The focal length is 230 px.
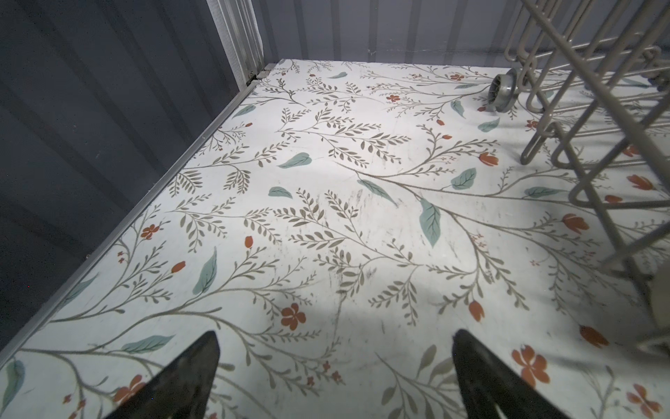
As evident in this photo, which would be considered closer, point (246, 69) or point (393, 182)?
point (393, 182)

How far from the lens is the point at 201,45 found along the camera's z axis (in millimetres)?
335

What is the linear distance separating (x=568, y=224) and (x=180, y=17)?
0.452 meters

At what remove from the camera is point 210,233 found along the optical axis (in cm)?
18.3

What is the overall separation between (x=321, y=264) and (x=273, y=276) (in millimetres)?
34

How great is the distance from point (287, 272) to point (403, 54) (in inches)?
14.00

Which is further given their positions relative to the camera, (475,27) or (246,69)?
(246,69)

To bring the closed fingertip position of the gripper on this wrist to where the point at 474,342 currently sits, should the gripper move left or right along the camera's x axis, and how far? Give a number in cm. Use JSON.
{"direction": "right", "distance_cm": 5.0}

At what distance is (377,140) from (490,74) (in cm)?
18.9

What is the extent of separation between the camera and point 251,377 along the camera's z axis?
0.124m

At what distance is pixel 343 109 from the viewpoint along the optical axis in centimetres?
27.4

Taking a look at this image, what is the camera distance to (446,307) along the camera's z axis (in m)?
0.138

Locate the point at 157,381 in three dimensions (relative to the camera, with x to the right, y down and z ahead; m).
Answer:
(-0.052, 0.047, 0.068)

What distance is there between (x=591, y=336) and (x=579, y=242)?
0.060 m

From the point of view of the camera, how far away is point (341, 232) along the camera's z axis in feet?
0.573

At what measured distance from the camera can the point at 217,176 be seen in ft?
0.726

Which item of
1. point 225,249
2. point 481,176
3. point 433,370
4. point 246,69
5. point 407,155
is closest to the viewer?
point 433,370

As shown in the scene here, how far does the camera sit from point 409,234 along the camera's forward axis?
16.9 cm

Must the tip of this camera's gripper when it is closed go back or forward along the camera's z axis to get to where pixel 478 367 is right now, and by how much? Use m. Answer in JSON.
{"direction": "back", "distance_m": 0.018}

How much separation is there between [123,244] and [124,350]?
0.080 meters

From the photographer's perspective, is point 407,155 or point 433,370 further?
point 407,155

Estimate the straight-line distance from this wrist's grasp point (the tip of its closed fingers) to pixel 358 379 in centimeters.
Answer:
4.2

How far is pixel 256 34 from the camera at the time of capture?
391mm

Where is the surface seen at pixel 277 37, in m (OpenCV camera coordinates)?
(-0.096, -0.268, 0.390)

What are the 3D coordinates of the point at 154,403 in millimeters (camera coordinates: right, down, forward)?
(-48, 49, 62)

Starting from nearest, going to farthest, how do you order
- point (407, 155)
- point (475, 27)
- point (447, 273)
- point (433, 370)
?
point (433, 370), point (447, 273), point (407, 155), point (475, 27)

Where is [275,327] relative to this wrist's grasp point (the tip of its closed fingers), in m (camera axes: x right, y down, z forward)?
(-0.035, 0.015, 0.043)
